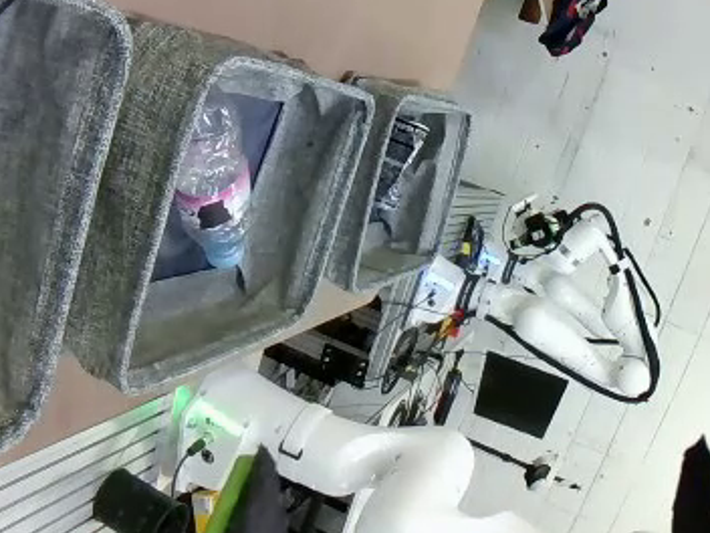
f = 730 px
* **the surface at x=97, y=293 distance to camera:** 17 inches
* **more remote of the surface at x=261, y=126 and the surface at x=15, y=251:** The surface at x=261, y=126
* **the surface at x=594, y=9 camera distance:** 96 inches
* **the surface at x=277, y=200 camera range:** 26 inches
* **the surface at x=117, y=366 vs the surface at x=253, y=374 farther:** The surface at x=253, y=374
* **Euclidean the surface at x=277, y=200–the surface at x=594, y=9:** 86 inches
